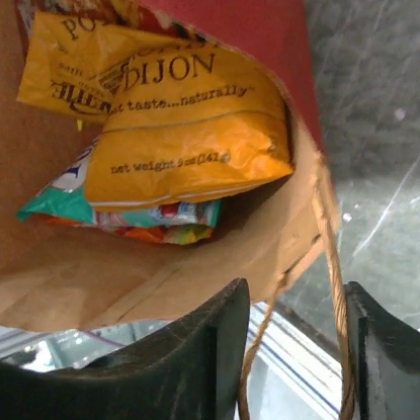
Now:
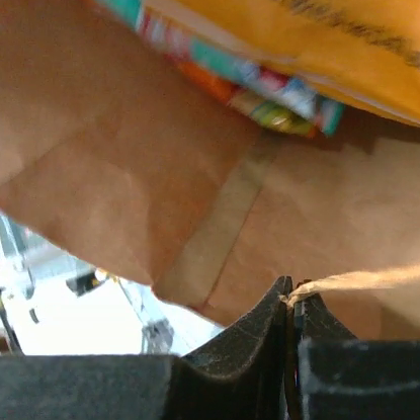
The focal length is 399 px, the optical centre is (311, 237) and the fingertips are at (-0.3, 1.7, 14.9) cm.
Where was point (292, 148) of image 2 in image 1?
[202, 247]
